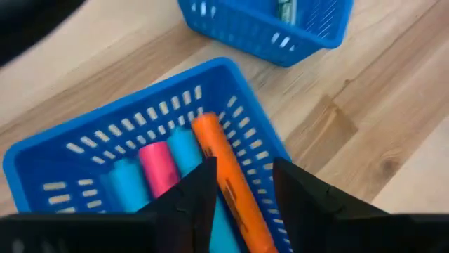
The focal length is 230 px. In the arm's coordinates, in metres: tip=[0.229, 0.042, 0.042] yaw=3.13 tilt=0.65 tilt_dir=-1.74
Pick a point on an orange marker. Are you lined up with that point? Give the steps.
Orange marker: pixel (228, 178)
Going straight down, the gripper lands at: (239, 172)
Offset right in the picture ≈ -0.007 m
Offset up in the picture ≈ -0.003 m
Picture right, in the arm's axes = (cos(yaw), sin(yaw)) = (cos(3.13), sin(3.13)) = (-1.000, 0.012)
Picture up, in the arm's axes = (-sin(yaw), cos(yaw)) = (-0.012, -1.000)
Move = offset right × picture right + offset up × picture up = -0.007 × (-1.000, 0.012) + (-0.003) × (-0.012, -1.000) = (0.007, 0.003) m
New position = tip + move = (0.229, 0.042) + (0.007, 0.003) = (0.236, 0.045) m
Distance to move = √(0.007² + 0.003²) = 0.008 m
Lined up (within 0.02 m)? 0.008 < 0.02, so yes
